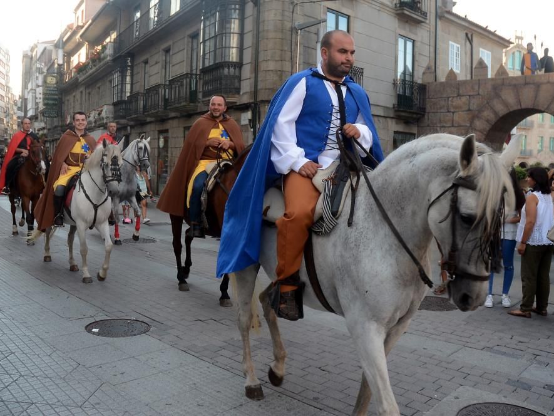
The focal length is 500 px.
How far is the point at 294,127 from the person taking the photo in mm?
3497

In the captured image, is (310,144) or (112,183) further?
(112,183)

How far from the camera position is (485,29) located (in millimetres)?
26998

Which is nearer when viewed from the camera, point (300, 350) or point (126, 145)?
point (300, 350)

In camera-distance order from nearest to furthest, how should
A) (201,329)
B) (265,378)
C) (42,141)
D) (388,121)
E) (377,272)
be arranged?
(377,272)
(265,378)
(201,329)
(42,141)
(388,121)

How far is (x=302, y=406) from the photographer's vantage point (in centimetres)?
392

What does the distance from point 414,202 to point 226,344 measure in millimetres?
3186

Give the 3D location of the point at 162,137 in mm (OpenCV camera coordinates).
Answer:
(-6109, -3753, 26795)

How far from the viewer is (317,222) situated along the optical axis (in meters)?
3.21

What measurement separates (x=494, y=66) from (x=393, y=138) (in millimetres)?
10694

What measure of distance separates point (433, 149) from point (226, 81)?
58.8 feet

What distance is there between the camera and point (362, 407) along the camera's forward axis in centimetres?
325

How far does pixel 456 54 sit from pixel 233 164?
2356 cm

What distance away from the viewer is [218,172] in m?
6.10

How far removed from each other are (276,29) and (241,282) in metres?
15.6

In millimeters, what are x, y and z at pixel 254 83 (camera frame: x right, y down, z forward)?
(-838, -4638, 18697)

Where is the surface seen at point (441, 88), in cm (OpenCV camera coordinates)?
(679, -492, 2082)

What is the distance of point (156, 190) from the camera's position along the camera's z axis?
86.3 ft

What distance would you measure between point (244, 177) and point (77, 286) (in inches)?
197

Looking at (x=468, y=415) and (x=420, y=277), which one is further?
(x=468, y=415)

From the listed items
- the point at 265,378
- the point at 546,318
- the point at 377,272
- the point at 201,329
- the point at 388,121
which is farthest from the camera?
the point at 388,121

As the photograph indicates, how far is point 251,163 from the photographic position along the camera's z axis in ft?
12.5

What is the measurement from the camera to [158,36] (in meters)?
26.5
